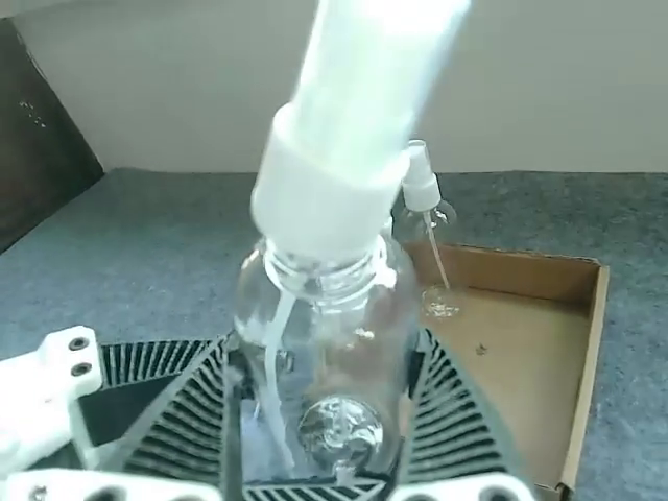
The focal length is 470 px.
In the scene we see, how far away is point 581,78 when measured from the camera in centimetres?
39.7

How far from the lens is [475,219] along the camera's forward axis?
43.6 centimetres

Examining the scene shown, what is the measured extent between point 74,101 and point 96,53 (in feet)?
0.380

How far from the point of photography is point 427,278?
34.0 cm

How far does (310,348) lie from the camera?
4.19 inches

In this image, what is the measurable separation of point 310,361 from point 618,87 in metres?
0.399

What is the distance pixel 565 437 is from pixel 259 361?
22.9 centimetres

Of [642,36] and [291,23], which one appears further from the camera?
[291,23]

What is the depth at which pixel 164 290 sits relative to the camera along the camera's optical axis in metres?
0.472

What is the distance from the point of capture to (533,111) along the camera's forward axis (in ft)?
1.414

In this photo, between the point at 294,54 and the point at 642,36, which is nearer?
the point at 642,36

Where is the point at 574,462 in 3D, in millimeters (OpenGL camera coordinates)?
(107, -100, -222)

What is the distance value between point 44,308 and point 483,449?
1.773 feet

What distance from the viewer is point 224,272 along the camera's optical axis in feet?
1.544

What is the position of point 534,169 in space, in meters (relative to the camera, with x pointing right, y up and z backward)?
(0.187, 0.081, -0.469)

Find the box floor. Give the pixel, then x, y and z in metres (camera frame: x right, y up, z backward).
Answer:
(522, 356), at (0.117, -0.070, -0.315)

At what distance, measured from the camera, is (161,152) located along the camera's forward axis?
2.220ft

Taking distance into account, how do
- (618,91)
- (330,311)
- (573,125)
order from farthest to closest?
(573,125) > (618,91) > (330,311)
